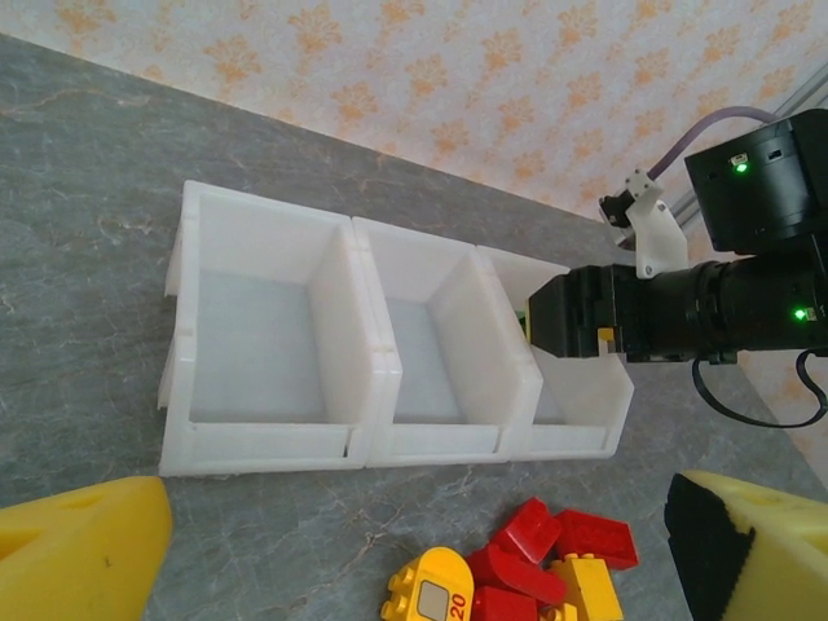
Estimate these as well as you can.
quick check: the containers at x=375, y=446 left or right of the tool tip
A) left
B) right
A) left
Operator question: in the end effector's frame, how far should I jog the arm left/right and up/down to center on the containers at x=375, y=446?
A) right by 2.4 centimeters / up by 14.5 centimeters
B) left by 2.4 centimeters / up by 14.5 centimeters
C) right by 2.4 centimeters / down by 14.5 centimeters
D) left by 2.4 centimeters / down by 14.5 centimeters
D) left by 2.4 centimeters / down by 14.5 centimeters
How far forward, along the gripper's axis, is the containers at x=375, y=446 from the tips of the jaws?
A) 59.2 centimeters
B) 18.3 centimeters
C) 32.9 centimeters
B) 18.3 centimeters
